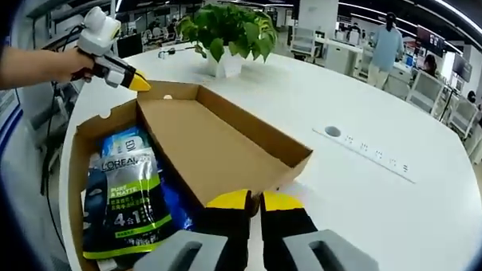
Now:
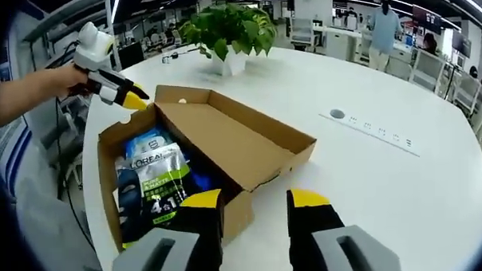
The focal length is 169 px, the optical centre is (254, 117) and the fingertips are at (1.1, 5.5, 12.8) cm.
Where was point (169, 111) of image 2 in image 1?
[148, 112]
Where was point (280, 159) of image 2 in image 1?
[271, 172]
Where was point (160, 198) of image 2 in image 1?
[125, 209]
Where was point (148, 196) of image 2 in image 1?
[113, 204]
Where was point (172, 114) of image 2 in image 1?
[152, 113]
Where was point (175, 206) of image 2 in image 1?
[139, 221]
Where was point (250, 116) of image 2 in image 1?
[241, 118]
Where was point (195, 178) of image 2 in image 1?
[164, 193]
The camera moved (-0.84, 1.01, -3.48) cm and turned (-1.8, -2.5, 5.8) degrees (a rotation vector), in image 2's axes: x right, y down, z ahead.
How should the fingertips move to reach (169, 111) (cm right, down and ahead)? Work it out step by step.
In image 1: (148, 112)
Lens distortion: too large to triangulate
Depth by eye: about 29.3 cm
Right of the camera: about -16.3 cm
Down from the camera: about -1.1 cm
Offset = (right, down, depth) - fingertips = (-16.3, -1.1, 29.3) - (1.1, 5.5, 12.8) = (-17.4, -6.6, 16.5) cm
Would the fingertips close on that exact spot? no
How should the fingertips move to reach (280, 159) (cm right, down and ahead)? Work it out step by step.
In image 1: (271, 172)
Lens distortion: too large to triangulate
Depth by eye: about 24.8 cm
Right of the camera: about 3.9 cm
Down from the camera: about 6.3 cm
Offset = (right, down, depth) - fingertips = (3.9, 6.3, 24.8) - (1.1, 5.5, 12.8) = (2.8, 0.8, 12.0) cm
Would the fingertips close on that exact spot? no
